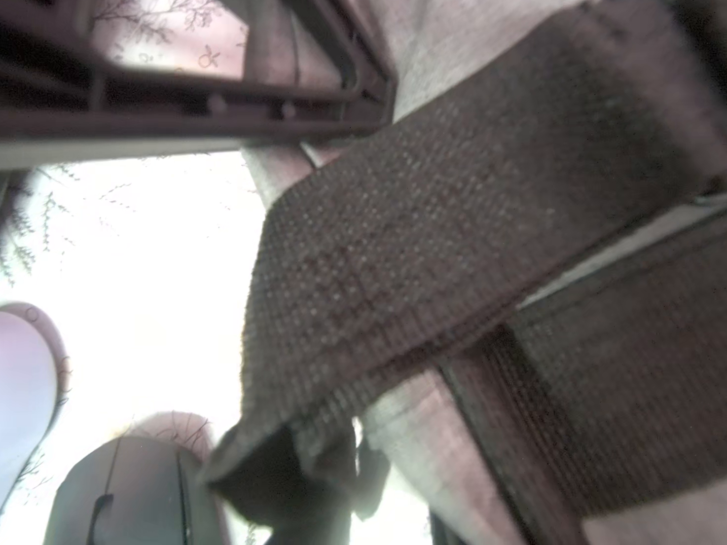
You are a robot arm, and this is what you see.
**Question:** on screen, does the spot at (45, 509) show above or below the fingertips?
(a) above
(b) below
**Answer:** (b) below

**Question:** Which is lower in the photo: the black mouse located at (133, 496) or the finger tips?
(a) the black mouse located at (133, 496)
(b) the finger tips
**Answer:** (a) the black mouse located at (133, 496)

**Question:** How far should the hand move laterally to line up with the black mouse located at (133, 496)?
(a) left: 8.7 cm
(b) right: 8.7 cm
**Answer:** (a) left: 8.7 cm

